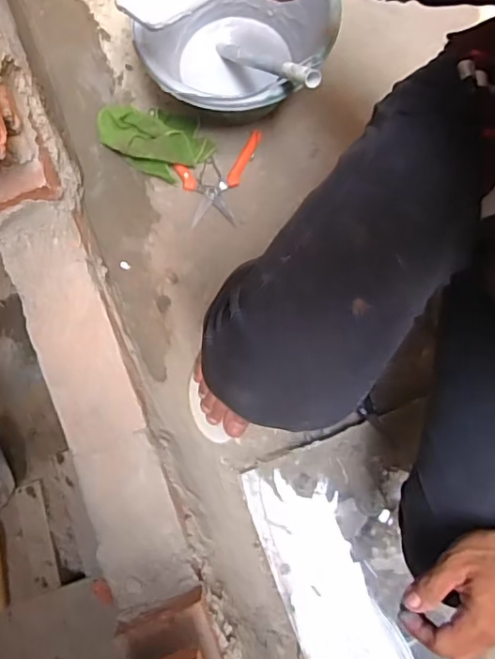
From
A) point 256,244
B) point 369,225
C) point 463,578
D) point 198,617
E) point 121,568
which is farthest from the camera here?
point 256,244

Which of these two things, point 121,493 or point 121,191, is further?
point 121,191

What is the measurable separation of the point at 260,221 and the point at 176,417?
0.319m

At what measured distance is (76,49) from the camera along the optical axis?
82.7cm

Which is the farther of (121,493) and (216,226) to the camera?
(216,226)

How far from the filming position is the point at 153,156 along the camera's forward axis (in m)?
0.793

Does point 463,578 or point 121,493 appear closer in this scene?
point 463,578

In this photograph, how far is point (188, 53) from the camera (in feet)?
2.875

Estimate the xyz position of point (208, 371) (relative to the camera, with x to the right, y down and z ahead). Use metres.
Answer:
(-0.029, 0.029, 0.411)

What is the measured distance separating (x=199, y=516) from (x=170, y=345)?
0.740 ft

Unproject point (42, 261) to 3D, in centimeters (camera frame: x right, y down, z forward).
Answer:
(-25.5, -8.6, 66.8)

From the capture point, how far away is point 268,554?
2.597ft

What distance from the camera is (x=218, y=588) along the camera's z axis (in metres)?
0.687

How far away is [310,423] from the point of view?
377mm

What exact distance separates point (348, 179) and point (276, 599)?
0.607 metres

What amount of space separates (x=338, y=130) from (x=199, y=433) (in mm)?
510

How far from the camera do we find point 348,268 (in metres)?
0.369

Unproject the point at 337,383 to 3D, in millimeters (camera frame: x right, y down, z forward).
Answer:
(58, 34, 371)

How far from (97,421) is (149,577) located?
0.180 meters

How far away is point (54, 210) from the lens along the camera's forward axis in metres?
0.664

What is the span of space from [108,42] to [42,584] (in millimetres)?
854

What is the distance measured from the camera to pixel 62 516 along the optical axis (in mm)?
871

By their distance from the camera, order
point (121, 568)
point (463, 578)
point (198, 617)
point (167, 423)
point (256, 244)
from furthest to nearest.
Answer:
point (256, 244), point (167, 423), point (121, 568), point (198, 617), point (463, 578)
